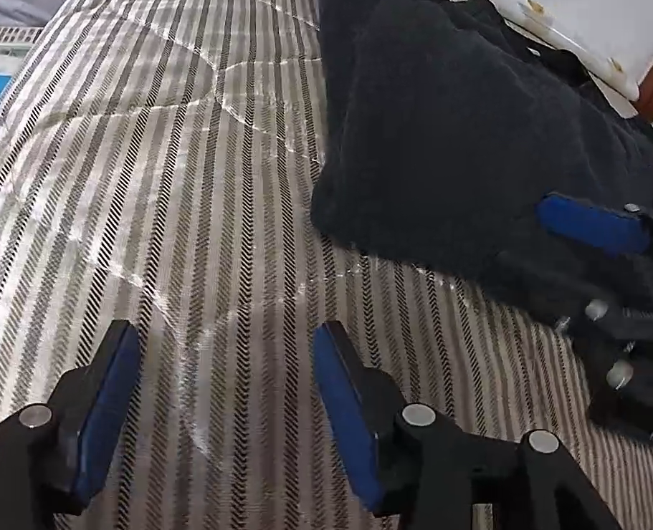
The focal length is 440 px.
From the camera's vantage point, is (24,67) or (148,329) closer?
(148,329)

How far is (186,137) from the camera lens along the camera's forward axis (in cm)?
16.7

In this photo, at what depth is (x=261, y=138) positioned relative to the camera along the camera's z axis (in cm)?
18.4

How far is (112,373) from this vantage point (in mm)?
88

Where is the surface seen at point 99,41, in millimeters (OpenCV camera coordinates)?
(-111, -113, 178)

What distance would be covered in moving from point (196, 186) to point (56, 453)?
0.366ft

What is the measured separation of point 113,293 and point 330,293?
73mm

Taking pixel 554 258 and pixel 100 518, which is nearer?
pixel 100 518

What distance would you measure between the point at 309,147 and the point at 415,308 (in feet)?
0.280

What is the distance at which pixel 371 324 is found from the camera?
15.6cm

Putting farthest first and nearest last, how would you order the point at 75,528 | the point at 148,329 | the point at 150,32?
the point at 150,32, the point at 148,329, the point at 75,528

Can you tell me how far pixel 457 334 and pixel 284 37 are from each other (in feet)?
0.650

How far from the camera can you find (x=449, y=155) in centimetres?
18.6

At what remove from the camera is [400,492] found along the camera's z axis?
0.231 feet

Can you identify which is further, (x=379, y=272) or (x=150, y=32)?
(x=150, y=32)

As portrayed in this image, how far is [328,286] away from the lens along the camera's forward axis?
156mm

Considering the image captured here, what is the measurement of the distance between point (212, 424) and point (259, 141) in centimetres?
12.0

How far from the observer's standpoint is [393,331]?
0.159 meters

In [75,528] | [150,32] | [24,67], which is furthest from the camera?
[150,32]

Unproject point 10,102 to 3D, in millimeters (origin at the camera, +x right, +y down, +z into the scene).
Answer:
(-128, -66, 137)

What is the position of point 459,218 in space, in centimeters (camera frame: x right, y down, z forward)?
(5.7, -1.8, 18.0)

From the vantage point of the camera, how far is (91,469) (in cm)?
6.5
